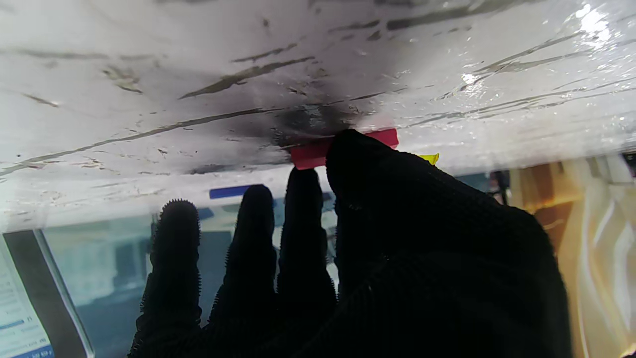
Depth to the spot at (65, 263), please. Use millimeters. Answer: Roughly 458 mm.
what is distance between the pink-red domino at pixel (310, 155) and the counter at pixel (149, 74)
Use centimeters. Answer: Roughly 6.7 cm.
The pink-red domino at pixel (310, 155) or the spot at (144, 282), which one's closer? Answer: The pink-red domino at pixel (310, 155).
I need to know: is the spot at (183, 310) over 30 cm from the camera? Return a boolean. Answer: False
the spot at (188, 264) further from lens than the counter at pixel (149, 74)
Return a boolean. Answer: True
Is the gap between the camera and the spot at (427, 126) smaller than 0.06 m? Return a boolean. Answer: False
